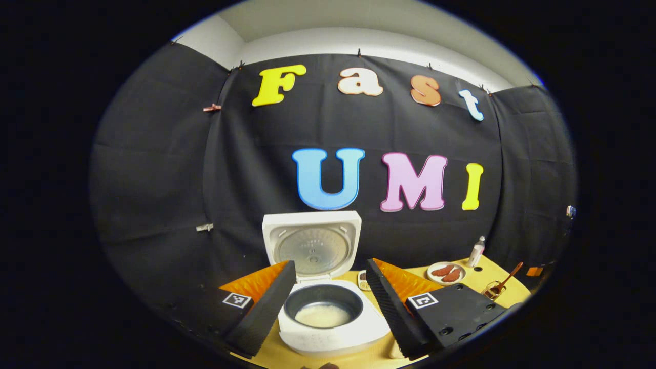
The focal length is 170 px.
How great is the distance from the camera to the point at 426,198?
686mm

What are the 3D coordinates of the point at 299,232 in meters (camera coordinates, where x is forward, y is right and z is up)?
(0.372, -0.068, -0.118)

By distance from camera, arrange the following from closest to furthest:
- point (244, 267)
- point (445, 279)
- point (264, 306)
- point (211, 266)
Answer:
1. point (264, 306)
2. point (445, 279)
3. point (211, 266)
4. point (244, 267)

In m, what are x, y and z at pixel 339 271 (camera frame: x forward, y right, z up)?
(0.437, 0.032, -0.284)

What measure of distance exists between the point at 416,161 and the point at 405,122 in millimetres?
233

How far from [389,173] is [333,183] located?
26.3 cm

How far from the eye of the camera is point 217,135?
0.70 meters

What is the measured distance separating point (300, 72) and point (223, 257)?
1.27m

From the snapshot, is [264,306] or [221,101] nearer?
[264,306]

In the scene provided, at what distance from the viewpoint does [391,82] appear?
68.1 centimetres

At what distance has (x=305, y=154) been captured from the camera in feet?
2.44

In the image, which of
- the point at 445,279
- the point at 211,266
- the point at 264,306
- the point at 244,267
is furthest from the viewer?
the point at 244,267

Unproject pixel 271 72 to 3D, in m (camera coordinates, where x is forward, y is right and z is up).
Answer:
(0.709, -0.342, 0.803)

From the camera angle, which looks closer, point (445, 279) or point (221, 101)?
point (445, 279)

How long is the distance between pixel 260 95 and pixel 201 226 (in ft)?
2.81

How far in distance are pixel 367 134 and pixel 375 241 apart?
0.58 meters

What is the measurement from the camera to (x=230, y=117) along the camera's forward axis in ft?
2.31

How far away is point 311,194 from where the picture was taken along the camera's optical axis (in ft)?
2.45

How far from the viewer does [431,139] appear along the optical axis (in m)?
0.67

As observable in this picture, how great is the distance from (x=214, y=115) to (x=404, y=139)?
3.379ft

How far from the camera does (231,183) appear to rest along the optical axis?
749mm

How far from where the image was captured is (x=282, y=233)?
14.14 inches

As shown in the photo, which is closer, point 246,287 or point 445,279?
point 246,287
